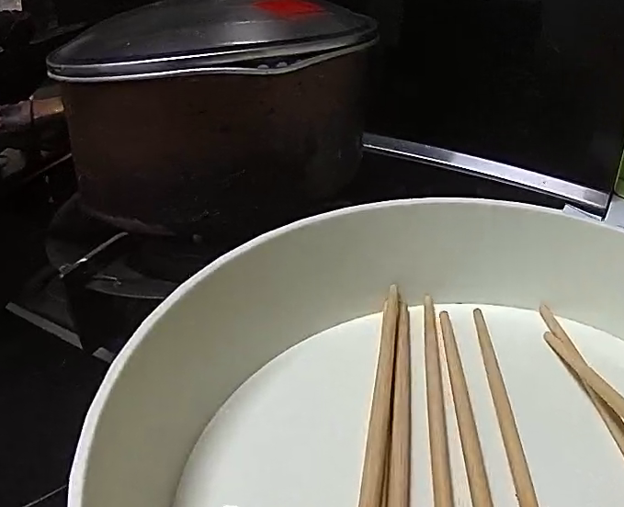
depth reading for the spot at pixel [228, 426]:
22.1 centimetres
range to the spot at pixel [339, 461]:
20.4 centimetres
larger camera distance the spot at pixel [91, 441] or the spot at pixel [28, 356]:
the spot at pixel [28, 356]
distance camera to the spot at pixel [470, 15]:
47.0 centimetres
